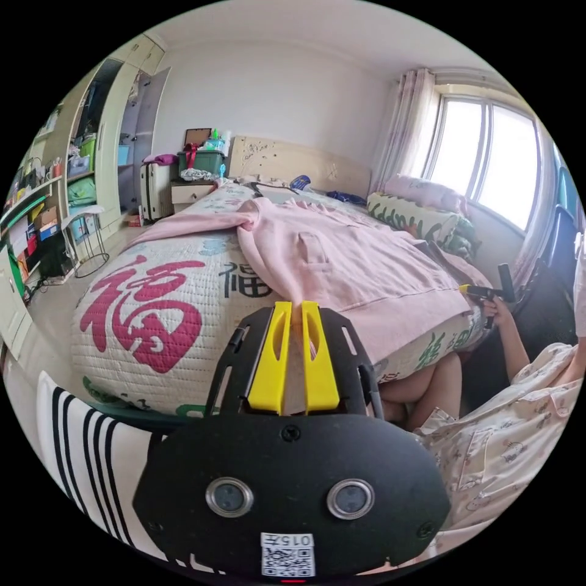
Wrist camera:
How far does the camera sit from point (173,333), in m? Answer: 0.173 m
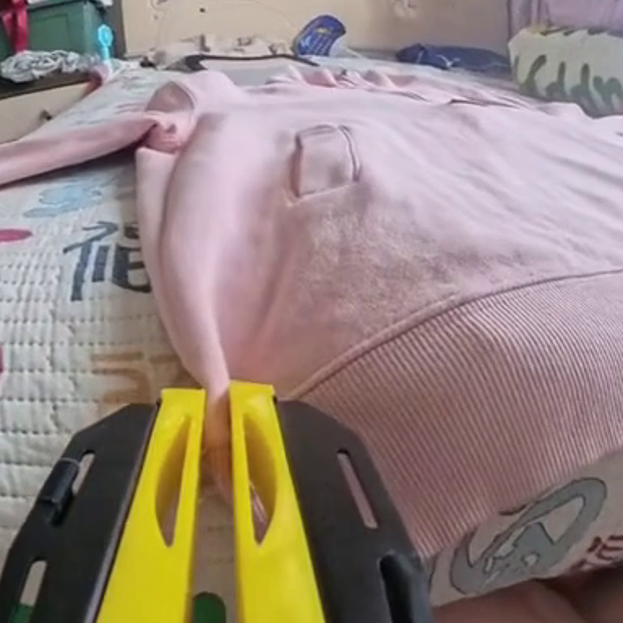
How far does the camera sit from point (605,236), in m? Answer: 0.267 m
